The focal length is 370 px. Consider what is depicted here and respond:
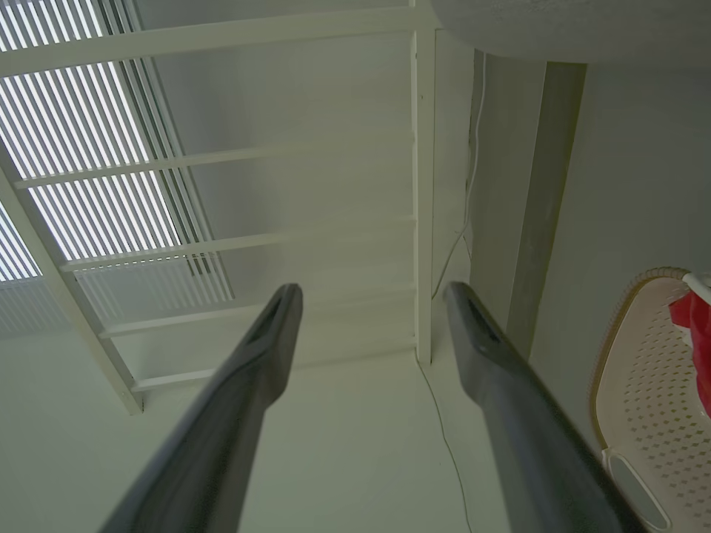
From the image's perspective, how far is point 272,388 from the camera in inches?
3.37

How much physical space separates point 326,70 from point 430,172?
1.250 ft

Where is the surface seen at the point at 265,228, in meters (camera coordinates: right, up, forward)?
(-0.264, 0.113, 1.077)

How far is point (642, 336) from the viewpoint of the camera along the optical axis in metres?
0.412

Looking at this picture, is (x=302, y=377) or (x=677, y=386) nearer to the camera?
(x=677, y=386)

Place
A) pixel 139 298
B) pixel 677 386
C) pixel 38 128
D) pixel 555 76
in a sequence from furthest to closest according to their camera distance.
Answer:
pixel 139 298 > pixel 38 128 > pixel 555 76 > pixel 677 386

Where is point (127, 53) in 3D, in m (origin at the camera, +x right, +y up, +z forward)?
(-0.404, 0.378, 0.631)

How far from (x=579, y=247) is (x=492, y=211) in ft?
0.784

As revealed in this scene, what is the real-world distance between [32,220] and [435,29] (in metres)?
0.896

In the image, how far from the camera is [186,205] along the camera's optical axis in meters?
0.872

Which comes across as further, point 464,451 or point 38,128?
point 464,451

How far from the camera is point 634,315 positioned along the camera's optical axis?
1.298 ft

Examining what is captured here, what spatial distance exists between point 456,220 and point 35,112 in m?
1.047

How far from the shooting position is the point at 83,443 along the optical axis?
1.029m

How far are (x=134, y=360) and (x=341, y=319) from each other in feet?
2.008

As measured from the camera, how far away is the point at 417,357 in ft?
3.503

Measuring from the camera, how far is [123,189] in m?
0.817

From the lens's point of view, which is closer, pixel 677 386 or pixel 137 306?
pixel 677 386

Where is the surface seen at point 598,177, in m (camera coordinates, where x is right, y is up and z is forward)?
(0.404, 0.148, 0.588)

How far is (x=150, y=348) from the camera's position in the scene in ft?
3.492

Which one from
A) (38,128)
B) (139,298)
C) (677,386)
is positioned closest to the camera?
(677,386)

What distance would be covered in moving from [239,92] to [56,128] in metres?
0.399

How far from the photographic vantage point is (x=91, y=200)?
0.820m
